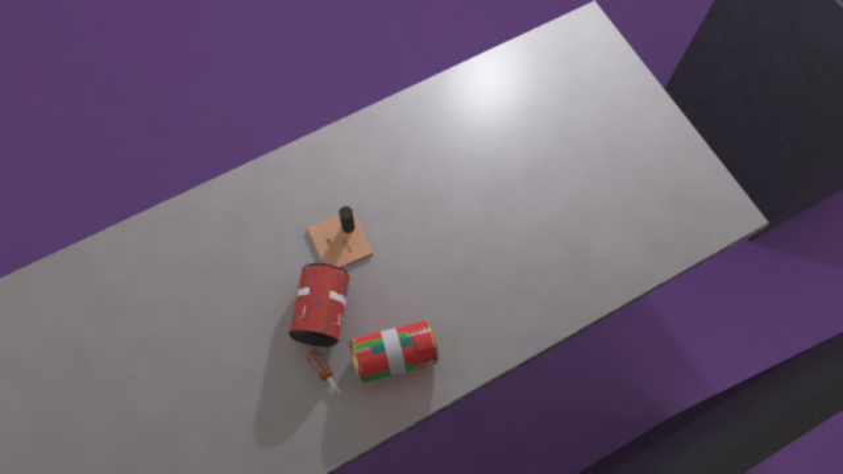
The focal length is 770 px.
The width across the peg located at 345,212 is 2 centimeters.
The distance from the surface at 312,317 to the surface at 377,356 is 11 centimeters.
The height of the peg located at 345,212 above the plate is 6 centimeters.
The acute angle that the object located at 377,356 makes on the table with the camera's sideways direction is 15 deg.
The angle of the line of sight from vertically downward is 22 deg.
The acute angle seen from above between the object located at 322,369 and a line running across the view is 51 deg.
